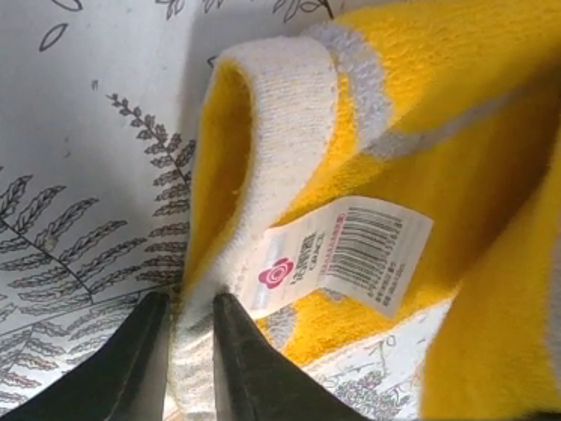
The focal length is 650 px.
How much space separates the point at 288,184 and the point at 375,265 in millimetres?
53

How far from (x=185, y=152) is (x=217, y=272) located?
0.088 ft

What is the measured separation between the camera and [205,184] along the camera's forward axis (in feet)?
0.407

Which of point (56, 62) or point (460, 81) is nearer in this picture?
point (56, 62)

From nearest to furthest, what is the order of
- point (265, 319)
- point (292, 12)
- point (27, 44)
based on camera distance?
point (27, 44)
point (292, 12)
point (265, 319)

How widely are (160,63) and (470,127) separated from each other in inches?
3.10

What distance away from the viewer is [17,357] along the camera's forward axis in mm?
129

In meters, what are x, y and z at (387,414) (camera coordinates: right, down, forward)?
(0.049, 0.095, 0.309)

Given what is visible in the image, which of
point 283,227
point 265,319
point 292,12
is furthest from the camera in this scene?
point 265,319

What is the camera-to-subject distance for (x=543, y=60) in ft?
0.488

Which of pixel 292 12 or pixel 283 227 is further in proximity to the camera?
pixel 283 227

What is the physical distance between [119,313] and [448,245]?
86mm

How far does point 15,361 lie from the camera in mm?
130

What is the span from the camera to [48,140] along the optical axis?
0.335 ft

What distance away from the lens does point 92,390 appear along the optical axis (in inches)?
3.35

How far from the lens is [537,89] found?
0.516 ft

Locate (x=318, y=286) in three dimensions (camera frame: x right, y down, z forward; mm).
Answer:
(9, 20, 168)

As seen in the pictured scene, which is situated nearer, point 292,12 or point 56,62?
point 56,62

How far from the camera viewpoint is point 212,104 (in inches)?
4.52

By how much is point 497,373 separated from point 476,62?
0.063 m

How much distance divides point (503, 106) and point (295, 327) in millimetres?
75

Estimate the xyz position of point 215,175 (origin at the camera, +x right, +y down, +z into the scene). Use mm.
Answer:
(-13, -7, 123)

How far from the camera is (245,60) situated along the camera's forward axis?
10.4cm
